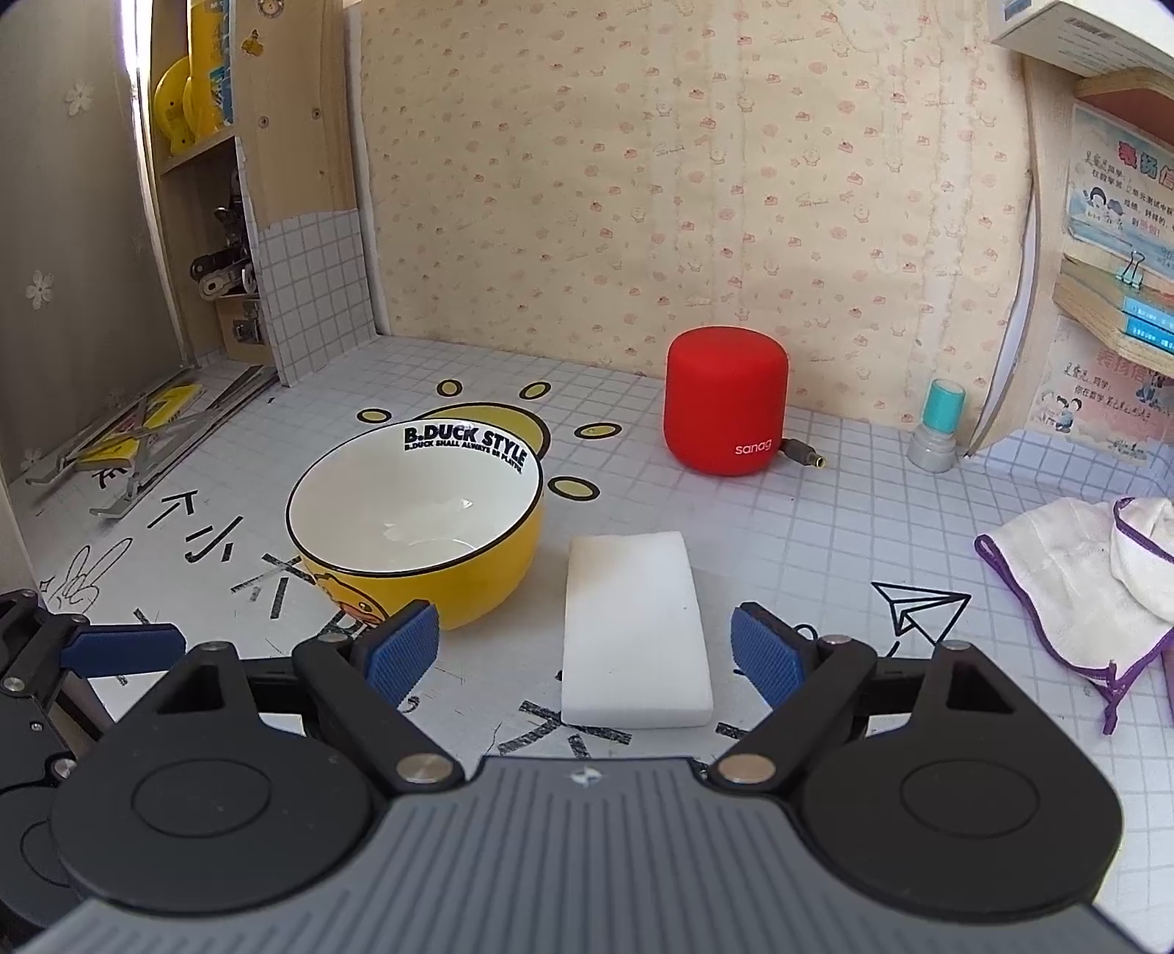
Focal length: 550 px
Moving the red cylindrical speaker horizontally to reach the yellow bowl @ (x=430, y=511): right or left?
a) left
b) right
a)
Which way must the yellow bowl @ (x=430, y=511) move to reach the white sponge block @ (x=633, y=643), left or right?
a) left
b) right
b)
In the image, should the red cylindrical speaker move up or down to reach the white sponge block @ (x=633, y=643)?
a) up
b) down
b)
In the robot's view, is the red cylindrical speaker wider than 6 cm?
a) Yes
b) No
a)
